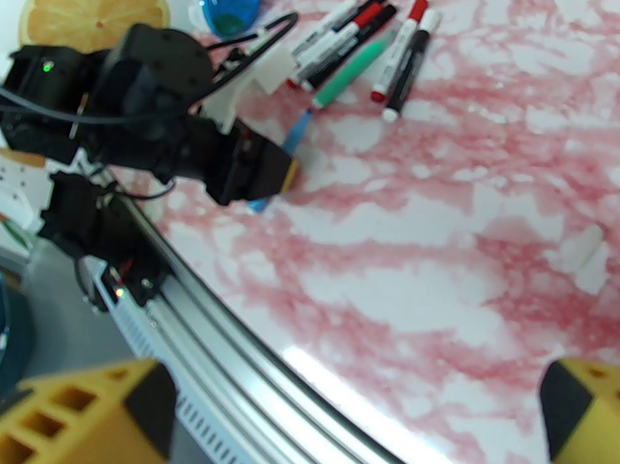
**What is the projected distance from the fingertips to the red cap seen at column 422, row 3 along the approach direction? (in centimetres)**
~43.6 cm

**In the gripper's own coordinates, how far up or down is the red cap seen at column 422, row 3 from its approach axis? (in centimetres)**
up: 6.0 cm

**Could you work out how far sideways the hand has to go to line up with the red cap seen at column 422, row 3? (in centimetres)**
right: 7.0 cm

